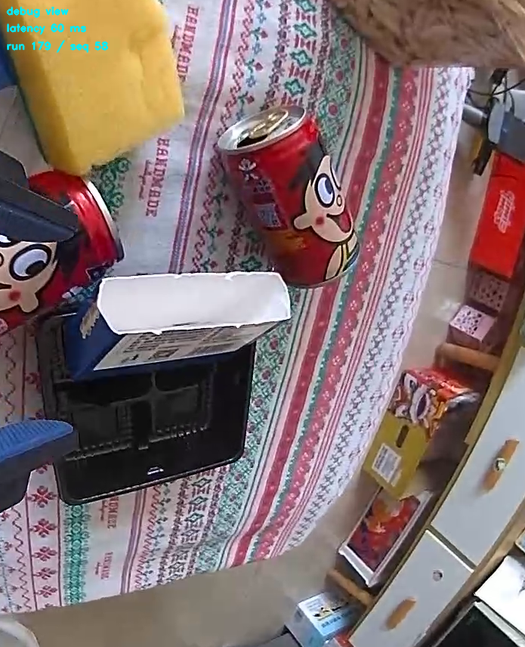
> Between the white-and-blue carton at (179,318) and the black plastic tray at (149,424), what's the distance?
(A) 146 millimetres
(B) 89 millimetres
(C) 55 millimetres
B
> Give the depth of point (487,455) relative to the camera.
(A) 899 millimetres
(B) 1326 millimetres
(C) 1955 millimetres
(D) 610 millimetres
A
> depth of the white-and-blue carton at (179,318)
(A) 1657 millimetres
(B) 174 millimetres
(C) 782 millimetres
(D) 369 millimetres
B
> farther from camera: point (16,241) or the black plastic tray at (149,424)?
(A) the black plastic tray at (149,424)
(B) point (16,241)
A
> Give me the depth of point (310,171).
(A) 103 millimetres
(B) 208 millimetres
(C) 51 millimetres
B
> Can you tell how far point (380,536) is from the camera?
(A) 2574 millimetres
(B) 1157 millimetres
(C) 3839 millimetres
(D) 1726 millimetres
B
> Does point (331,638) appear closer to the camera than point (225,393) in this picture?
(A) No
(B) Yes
A
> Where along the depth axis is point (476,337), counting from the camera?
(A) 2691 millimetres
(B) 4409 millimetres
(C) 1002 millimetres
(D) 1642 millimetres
C
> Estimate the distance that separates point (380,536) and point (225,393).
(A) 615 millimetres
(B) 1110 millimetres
B
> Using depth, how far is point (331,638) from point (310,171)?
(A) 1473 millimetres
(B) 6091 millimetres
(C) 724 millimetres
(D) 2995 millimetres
A
